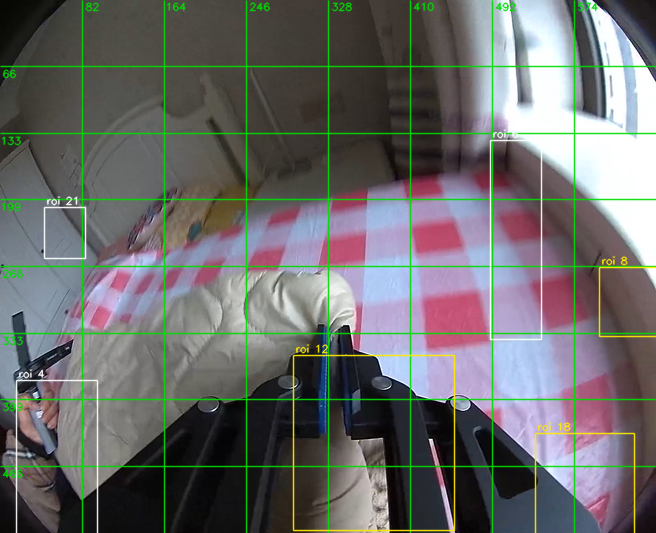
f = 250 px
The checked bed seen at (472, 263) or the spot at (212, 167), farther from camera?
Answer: The spot at (212, 167)
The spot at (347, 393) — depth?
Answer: 7.4 centimetres
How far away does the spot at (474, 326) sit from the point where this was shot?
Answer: 18.0 centimetres
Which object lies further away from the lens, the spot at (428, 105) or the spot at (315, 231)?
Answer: The spot at (428, 105)
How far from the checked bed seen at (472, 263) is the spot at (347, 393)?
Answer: 20.5 centimetres
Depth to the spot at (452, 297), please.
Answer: 20.5 centimetres
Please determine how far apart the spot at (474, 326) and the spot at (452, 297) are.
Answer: 3.4 centimetres
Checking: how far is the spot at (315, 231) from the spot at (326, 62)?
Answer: 78.3 centimetres
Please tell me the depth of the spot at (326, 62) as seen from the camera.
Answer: 68.0 centimetres
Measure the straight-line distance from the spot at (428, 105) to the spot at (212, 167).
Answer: 91.6 centimetres
